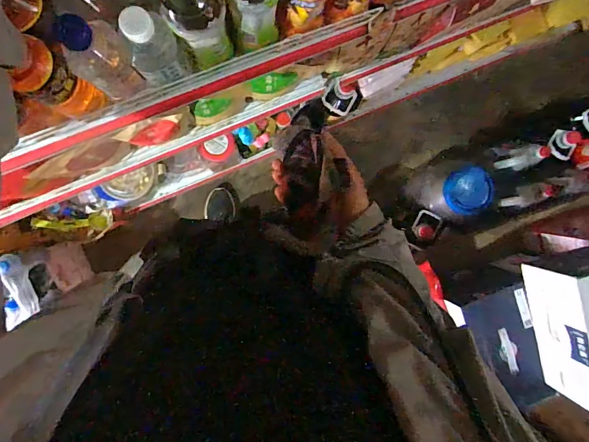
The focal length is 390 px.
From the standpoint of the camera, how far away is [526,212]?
1.270 m

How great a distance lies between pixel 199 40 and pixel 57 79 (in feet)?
0.516

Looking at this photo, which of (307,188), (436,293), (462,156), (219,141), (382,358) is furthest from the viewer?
(462,156)

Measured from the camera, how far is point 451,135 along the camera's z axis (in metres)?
1.441

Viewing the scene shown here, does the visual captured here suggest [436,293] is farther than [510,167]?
No

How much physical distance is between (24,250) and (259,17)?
3.535 feet

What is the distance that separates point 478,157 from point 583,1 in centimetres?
54.4

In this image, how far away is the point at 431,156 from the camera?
145.0cm

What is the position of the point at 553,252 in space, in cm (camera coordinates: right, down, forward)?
(54.7, 6.7, 81.7)

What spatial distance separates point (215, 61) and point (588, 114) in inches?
57.05

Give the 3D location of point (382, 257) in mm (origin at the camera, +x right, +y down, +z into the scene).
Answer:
(108, 44, 474)

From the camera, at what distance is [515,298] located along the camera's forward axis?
873mm

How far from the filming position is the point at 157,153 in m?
0.931

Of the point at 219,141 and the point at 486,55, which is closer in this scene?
the point at 219,141

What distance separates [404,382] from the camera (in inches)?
12.08

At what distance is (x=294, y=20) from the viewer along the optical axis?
51.0 cm

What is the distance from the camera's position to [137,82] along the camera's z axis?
500 millimetres

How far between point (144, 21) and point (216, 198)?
3.586 feet

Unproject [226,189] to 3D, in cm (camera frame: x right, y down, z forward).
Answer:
(-26.0, -12.0, 148.0)

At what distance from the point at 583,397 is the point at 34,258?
1.420 meters

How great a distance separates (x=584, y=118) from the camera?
137.3 cm

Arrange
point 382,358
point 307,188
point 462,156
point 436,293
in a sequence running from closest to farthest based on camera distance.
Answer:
point 382,358, point 307,188, point 436,293, point 462,156

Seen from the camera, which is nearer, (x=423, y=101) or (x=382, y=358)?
(x=382, y=358)
